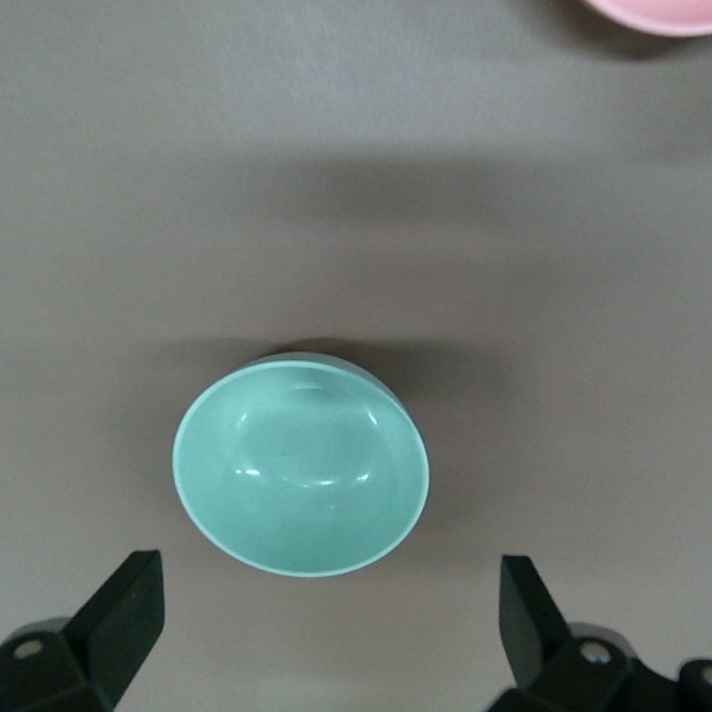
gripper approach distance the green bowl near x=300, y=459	0.188 meters
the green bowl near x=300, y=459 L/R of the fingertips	left
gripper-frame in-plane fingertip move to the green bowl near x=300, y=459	left 0.033 meters / down 0.024 meters
